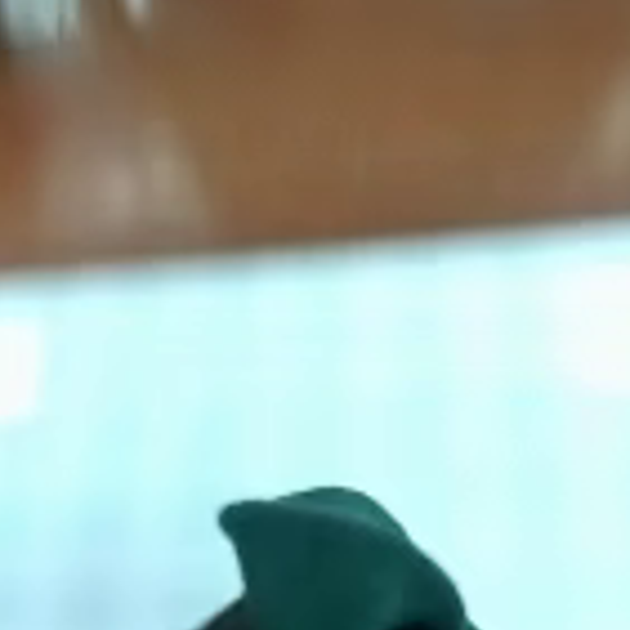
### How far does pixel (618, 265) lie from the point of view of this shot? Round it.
33 inches

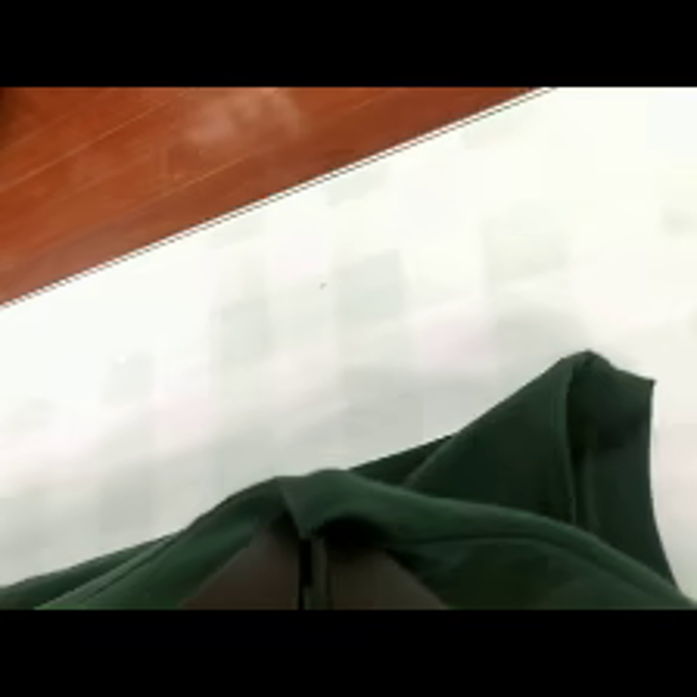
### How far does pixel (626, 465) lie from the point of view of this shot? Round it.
11 inches

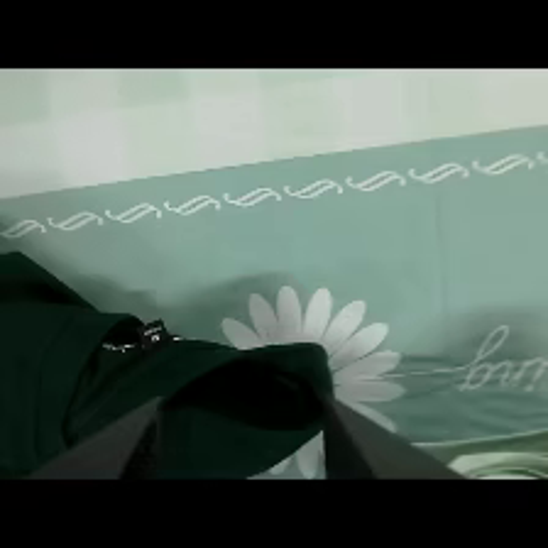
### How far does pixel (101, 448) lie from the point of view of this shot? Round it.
6 inches

